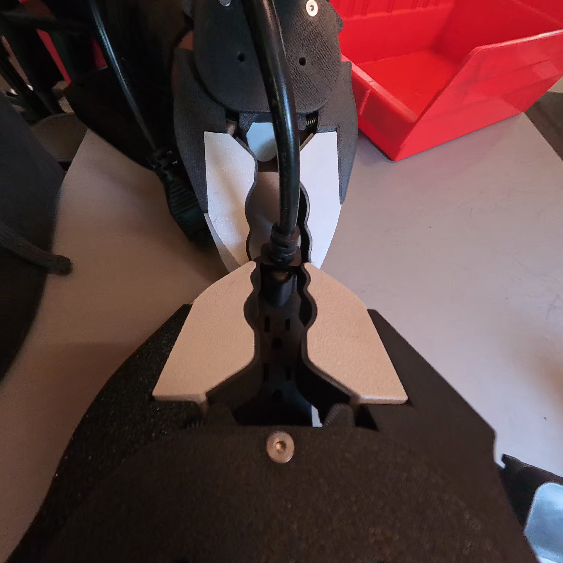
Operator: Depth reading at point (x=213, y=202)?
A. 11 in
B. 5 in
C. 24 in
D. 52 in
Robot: B
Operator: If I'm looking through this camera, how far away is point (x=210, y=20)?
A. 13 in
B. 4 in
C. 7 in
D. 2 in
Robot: B
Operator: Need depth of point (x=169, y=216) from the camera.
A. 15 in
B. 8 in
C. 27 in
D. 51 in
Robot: B
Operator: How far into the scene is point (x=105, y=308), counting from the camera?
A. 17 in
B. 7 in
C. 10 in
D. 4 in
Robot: B
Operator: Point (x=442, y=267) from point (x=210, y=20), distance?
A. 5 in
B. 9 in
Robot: B
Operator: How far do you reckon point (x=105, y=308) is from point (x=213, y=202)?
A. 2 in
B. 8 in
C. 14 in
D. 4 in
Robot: D
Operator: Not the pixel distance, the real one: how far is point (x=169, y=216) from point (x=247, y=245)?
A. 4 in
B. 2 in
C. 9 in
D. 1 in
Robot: A
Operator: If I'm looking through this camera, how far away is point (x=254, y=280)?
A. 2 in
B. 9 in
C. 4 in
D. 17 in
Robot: C
